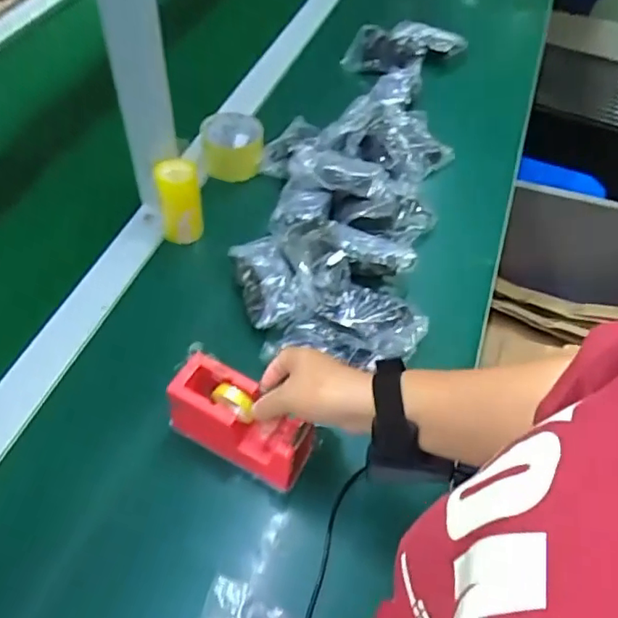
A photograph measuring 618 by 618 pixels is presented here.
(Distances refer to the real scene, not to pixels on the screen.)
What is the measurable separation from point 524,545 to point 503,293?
0.886 m

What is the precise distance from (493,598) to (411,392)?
224 mm

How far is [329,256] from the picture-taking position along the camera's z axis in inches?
24.04

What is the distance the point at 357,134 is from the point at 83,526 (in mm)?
591

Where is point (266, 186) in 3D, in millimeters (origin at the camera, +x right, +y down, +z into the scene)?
(-59, -172, 793)

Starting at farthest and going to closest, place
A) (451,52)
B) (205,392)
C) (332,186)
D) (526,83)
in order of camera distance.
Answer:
1. (526,83)
2. (451,52)
3. (332,186)
4. (205,392)

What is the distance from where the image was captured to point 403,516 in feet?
1.828

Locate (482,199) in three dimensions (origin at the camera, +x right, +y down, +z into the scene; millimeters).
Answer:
(460, -291, 1504)

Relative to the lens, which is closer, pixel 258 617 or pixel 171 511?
pixel 258 617

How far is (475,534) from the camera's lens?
0.224m

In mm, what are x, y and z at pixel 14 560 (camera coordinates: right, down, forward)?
(-288, 246, 555)

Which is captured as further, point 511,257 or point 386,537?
point 511,257

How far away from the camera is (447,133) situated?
1269 millimetres

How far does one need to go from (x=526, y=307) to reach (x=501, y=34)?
0.470 m

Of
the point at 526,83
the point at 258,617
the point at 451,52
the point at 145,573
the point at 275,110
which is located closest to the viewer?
the point at 258,617

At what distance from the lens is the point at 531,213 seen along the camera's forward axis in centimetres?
97.6

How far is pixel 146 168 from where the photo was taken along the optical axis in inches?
26.77

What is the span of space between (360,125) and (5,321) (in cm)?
86.2

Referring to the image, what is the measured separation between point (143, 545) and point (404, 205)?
487 mm

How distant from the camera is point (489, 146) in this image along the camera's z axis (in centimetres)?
132.9

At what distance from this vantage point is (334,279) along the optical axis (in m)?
0.608

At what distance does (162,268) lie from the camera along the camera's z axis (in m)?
0.740

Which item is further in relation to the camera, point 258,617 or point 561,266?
point 561,266
